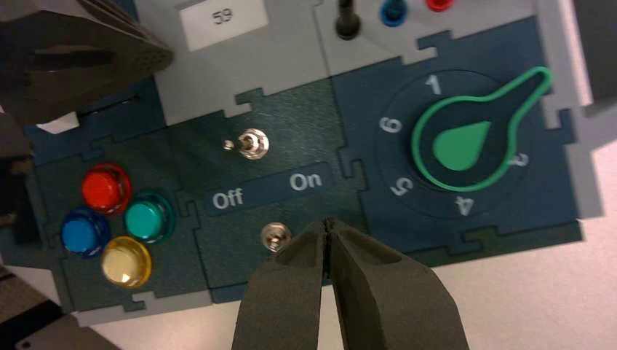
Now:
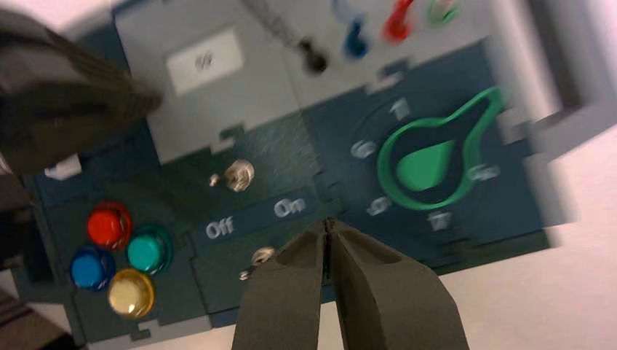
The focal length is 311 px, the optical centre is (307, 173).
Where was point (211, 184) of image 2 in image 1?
[222, 150]
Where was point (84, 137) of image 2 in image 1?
[86, 84]
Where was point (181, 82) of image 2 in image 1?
[195, 37]
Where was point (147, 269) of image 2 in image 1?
[145, 237]
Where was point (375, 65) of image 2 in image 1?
[415, 34]
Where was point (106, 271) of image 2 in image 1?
[100, 237]
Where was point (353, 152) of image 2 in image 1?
[382, 126]
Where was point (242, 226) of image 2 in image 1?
[253, 198]
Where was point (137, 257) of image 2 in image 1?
[135, 224]
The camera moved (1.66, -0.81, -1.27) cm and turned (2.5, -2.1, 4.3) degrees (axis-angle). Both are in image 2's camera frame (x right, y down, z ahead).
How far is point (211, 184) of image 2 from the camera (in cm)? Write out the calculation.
Same point in image 1: (222, 150)
Lens distortion: small
Without the rotation = (222, 150) rotated by (-2.5, 2.1, -4.3) degrees = (233, 170)
Shift in x = 233 - 211 = 22 px
Pixels from centre = 233 - 307 = -74 px
Depth = (focal length * move right - pixels from centre * move ahead) / shift = (311 * 1.66 - (-74) * (-1.27)) / 22 = (516.26 - 93.98) / 22 = 422.28 / 22 = 19.2 cm
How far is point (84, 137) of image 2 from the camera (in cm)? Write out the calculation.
Same point in image 1: (86, 84)
Lens distortion: small
Without the rotation = (86, 84) rotated by (-2.5, 2.1, -4.3) degrees = (100, 116)
Shift in y = 116 - 137 = -21 px
Pixels from centre = 116 - 173 = -57 px
Depth = (focal length * move down - pixels from centre * move ahead) / shift = (311 * (-0.81) - (-57) * (-1.27)) / (-21) = (-251.91 - 72.39) / (-21) = -324.3 / (-21) = 15.4 cm
